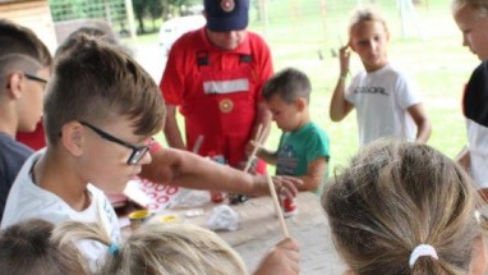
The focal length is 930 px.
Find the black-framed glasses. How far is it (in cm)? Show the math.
Location: (115, 140)
Opposite edges: (78, 119), (143, 156)
Span in pixels = sqrt((143 - 78)^2 + (156 - 119)^2) = 75 px
Actual span: about 12.7 cm
Distance = focal length * actual span / span in pixels = 930 * 12.7 / 75 = 157.5 cm
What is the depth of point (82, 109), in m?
1.525
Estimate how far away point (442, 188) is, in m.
1.112
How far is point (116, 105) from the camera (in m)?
1.534
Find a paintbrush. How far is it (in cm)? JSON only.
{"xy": [286, 235], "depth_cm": 156.8}
